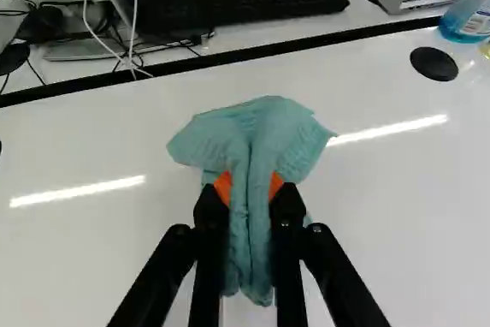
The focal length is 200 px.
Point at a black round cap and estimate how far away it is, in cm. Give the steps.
Location: (432, 62)
Edge pixels: (411, 52), (457, 75)
Span in the image = sqrt((457 - 411)^2 + (75 - 52)^2) = 51 px
True span: about 9.3 cm
Depth = focal length * true span / span in the image = 200 * 9.3 / 51 = 36.5 cm
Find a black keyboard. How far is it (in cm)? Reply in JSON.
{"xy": [188, 8], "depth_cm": 41.0}
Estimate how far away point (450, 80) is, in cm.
37.5
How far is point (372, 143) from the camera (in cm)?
32.2
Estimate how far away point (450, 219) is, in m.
0.272
